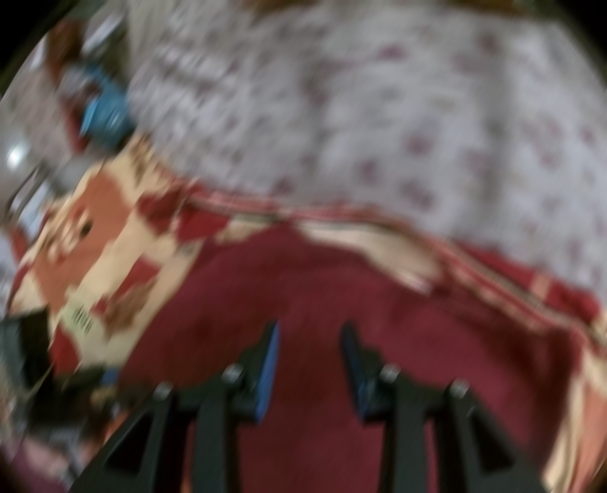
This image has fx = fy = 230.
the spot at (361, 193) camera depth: 238 mm.
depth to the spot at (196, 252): 292 mm.
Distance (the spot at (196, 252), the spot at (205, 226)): 54 mm.
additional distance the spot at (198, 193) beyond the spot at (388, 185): 122 mm.
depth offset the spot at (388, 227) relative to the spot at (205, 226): -91 mm.
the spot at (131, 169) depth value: 357 mm.
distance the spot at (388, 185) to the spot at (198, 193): 288 mm.
